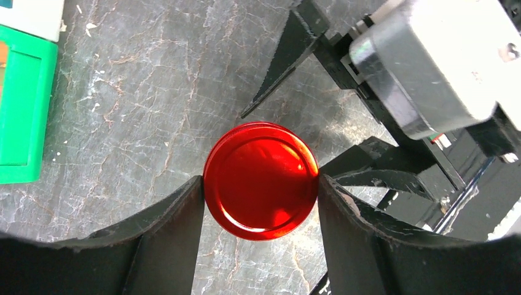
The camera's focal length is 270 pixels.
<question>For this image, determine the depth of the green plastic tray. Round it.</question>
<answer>21 centimeters</answer>
